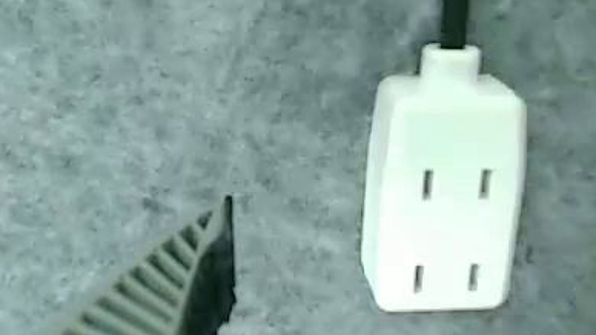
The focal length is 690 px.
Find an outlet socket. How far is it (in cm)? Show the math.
Pixel: (444, 194)
Endpoints: (436, 310), (454, 49)
Apparent size = sqrt((454 - 436)^2 + (310 - 49)^2) = 262 px
Real size ≈ 5.6 cm
Distance from the camera = focal length * real size / apparent size = 690 * 5.6 / 262 = 14.7 cm
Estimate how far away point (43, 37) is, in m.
0.149
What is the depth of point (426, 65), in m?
0.143
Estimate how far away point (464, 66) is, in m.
0.141
